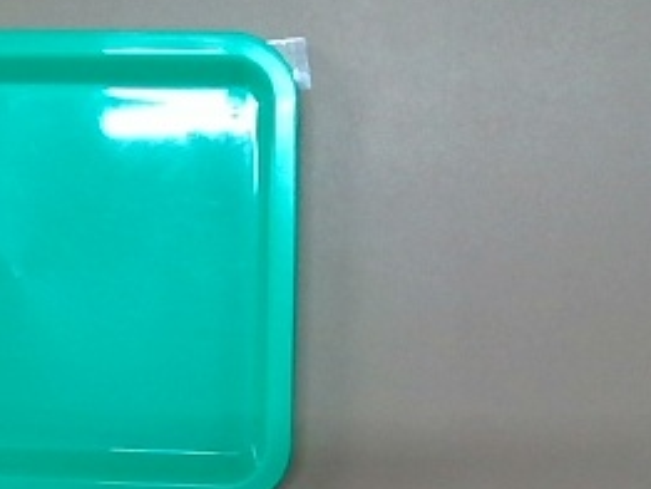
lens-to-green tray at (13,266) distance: 56 centimeters
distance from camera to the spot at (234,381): 56 centimeters
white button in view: no
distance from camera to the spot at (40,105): 56 centimeters
